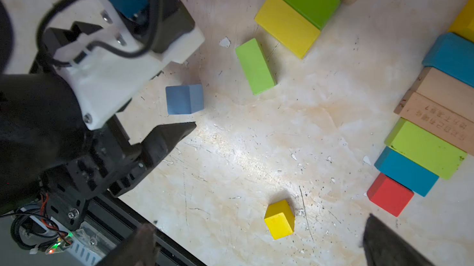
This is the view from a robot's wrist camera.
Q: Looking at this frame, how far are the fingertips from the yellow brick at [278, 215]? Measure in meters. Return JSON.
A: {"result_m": 0.157}
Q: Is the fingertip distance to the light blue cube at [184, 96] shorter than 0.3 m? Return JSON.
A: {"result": true}
